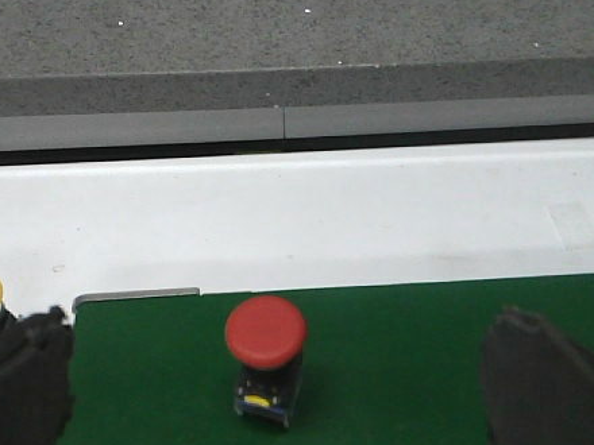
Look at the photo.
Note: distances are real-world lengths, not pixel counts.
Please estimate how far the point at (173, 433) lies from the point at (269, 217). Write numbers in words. twenty-two centimetres
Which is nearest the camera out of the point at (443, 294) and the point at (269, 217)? the point at (443, 294)
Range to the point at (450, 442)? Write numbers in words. thirty-five centimetres
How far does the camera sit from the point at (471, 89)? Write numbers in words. fifty-four centimetres
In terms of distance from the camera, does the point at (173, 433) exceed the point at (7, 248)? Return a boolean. false
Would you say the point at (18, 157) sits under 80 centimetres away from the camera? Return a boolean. true
